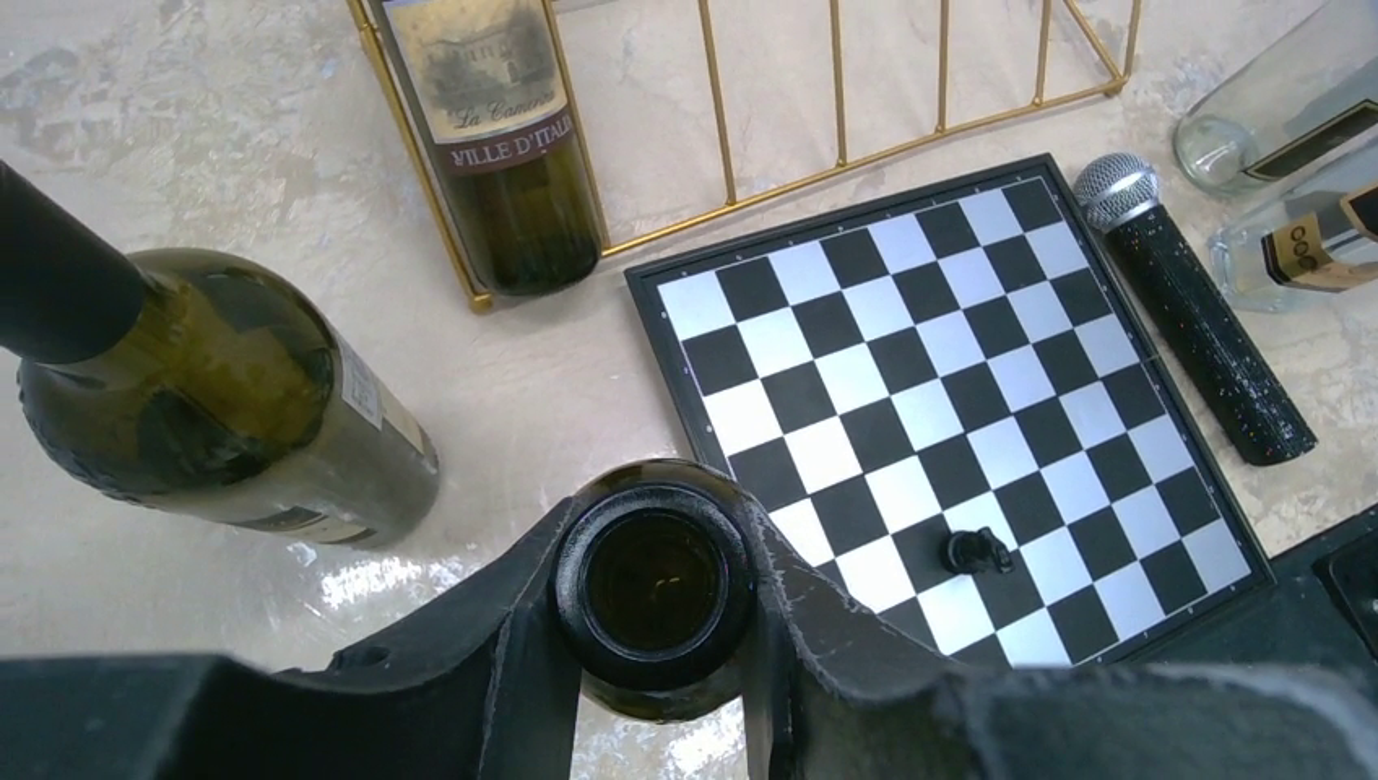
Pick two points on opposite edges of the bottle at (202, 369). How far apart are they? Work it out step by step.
True size ≈ 6.9 cm
Edges: (147, 506), (246, 260)
Size in pixels = √((246 - 147)² + (506 - 260)²) = 265 px
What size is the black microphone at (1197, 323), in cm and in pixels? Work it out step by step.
True size ≈ 22.9 cm
Edges: (1098, 160), (1282, 463)
Size in pixels = √((1282 - 1098)² + (463 - 160)²) = 354 px
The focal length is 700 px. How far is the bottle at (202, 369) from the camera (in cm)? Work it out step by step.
Distance = focal length × true size / size in pixels = 700 × 6.9 / 265 = 18.2 cm
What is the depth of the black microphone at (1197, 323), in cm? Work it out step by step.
Distance = focal length × true size / size in pixels = 700 × 22.9 / 354 = 45.3 cm
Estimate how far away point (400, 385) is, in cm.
38.3
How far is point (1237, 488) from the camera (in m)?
0.46
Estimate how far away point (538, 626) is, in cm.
8.2
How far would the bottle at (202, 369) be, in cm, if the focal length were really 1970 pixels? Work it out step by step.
Distance = focal length × true size / size in pixels = 1970 × 6.9 / 265 = 51.3 cm
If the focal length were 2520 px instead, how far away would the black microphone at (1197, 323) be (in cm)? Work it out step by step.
Distance = focal length × true size / size in pixels = 2520 × 22.9 / 354 = 163.0 cm
